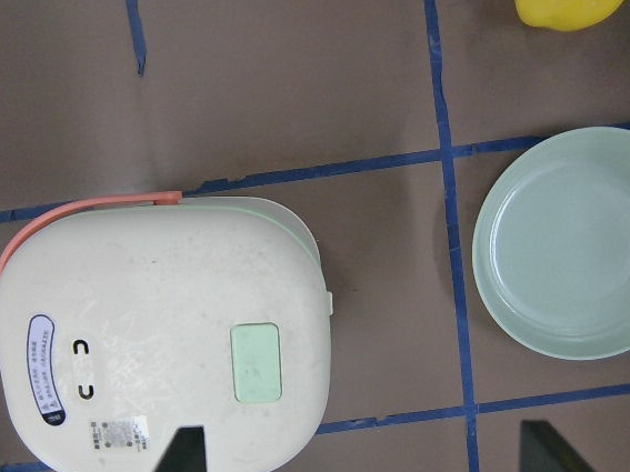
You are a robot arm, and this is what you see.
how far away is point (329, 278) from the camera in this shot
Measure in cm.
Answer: 45.7 centimeters
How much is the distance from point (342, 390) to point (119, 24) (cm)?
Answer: 37.0 centimeters
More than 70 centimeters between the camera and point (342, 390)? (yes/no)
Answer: No
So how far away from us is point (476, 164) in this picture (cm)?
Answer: 44.1 centimeters
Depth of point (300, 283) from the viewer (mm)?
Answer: 278 millimeters
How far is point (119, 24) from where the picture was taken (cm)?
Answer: 42.7 centimeters
